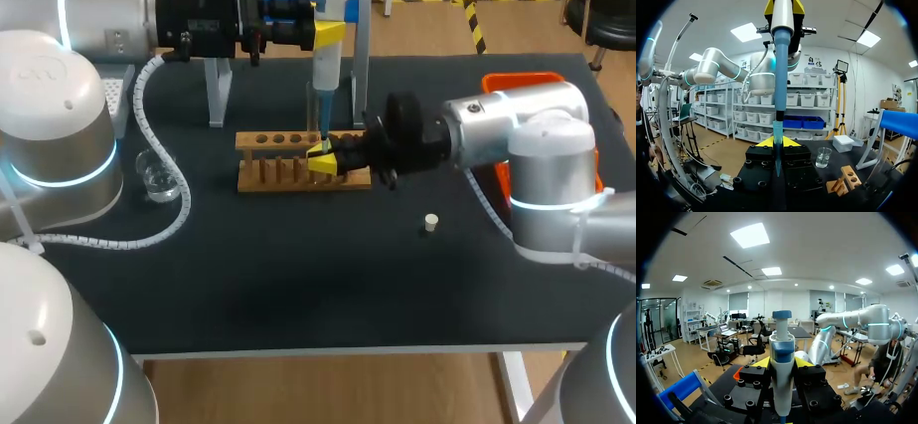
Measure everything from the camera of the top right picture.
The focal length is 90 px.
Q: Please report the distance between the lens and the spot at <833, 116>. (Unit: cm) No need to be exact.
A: Maybe 201 cm.
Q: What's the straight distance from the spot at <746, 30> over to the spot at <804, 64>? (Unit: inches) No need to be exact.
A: Approximately 66 in.
